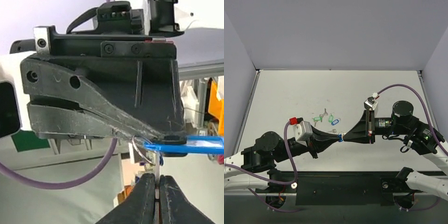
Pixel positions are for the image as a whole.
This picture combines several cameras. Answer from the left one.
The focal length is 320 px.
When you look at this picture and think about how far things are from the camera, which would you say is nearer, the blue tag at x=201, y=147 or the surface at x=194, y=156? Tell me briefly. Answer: The blue tag at x=201, y=147 is closer.
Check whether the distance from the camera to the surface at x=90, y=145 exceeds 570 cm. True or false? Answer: False.
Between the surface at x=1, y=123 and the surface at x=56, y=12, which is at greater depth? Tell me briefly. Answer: The surface at x=56, y=12 is the more distant one.
